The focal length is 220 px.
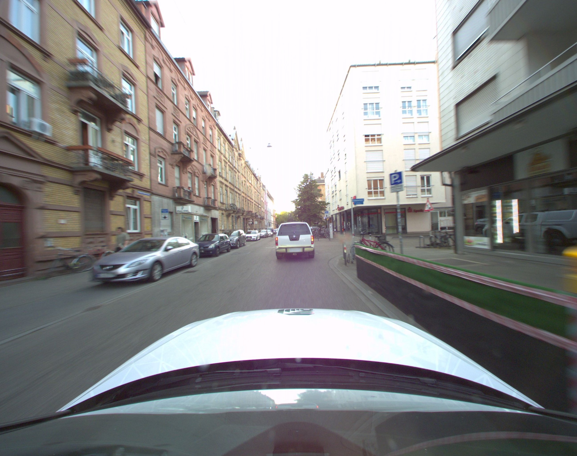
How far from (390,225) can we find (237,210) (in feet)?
70.1

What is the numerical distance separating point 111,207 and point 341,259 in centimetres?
1199

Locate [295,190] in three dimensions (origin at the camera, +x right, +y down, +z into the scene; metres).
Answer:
(0.62, -7.48, 44.71)

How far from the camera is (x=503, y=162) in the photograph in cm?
705

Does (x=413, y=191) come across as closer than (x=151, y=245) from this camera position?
No

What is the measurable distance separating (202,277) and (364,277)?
16.8 ft

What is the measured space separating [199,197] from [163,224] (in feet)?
21.9

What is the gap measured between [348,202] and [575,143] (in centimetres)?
2117

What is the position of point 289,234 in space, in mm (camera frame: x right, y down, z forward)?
(-139, 338, 9603)

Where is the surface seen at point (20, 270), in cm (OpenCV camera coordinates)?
(-961, 152, 763)

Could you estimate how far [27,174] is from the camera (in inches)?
302

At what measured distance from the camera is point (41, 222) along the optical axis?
8064 mm

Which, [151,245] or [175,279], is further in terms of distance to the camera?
[151,245]

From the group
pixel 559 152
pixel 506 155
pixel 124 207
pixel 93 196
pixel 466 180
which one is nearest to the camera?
pixel 559 152

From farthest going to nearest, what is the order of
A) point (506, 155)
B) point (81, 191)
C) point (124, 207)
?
1. point (124, 207)
2. point (81, 191)
3. point (506, 155)

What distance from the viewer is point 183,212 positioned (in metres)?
17.4

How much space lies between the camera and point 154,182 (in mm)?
14924

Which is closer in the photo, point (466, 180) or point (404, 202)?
point (466, 180)

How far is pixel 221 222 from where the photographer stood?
28.7 meters

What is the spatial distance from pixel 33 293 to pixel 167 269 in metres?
3.27

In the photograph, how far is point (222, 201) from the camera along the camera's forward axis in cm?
3021

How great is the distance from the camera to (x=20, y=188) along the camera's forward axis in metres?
7.52

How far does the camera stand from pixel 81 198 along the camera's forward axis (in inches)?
379
